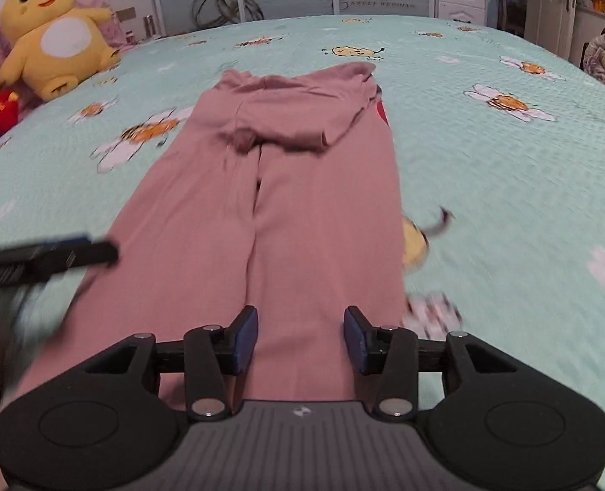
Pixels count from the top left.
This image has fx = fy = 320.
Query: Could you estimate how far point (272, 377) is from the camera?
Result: 11.7 cm
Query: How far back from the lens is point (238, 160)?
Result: 26.0 cm
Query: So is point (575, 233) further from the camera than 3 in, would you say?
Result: yes
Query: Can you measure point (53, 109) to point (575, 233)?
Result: 112.5 cm
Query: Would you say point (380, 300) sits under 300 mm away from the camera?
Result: yes
